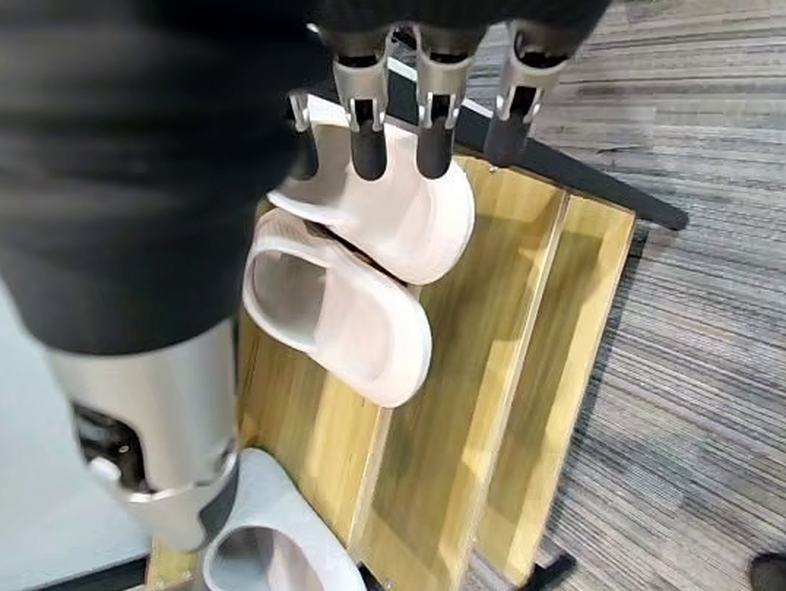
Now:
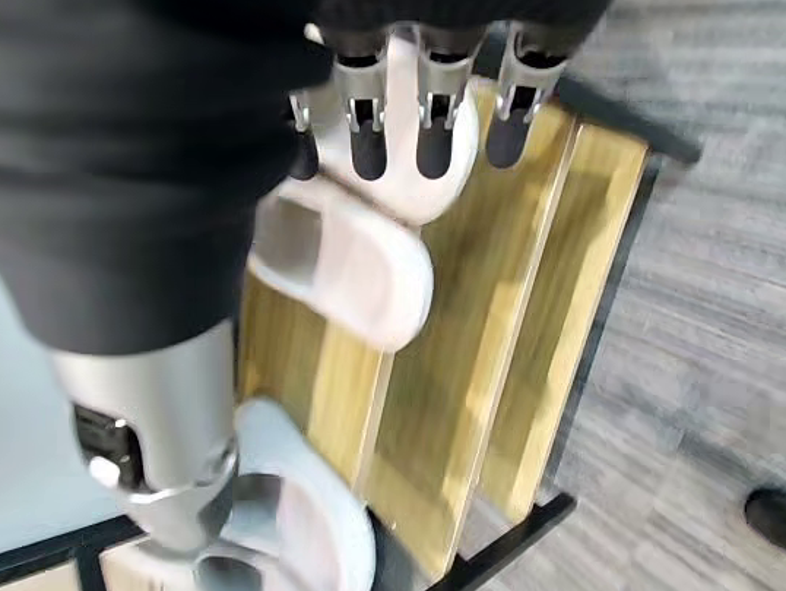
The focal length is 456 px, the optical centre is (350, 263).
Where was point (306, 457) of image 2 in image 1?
[300, 511]
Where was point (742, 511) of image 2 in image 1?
[746, 576]
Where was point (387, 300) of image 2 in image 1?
[386, 356]
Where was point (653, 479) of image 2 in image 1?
[655, 541]
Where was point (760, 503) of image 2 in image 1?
[764, 568]
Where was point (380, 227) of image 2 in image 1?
[381, 286]
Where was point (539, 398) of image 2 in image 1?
[538, 454]
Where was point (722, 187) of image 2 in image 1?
[709, 251]
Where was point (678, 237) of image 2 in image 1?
[670, 297]
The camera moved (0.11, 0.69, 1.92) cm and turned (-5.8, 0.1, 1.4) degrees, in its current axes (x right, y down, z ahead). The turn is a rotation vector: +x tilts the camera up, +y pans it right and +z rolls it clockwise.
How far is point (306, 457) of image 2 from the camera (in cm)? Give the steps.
In image 1: (300, 511)
Lens distortion: small
With the camera's turn undone = (300, 511) rotated by (5.8, -0.1, -1.4) degrees = (307, 455)
Parallax in y = 455 - 457 = -2 px, too small to triangulate
Depth ~ 36.8 cm
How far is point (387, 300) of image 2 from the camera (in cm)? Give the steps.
In image 1: (386, 356)
Lens distortion: small
With the camera's turn undone = (386, 356) rotated by (5.8, -0.1, -1.4) degrees = (386, 308)
Parallax in y = 308 - 300 = 8 px, too small to triangulate
Depth ~ 27.6 cm
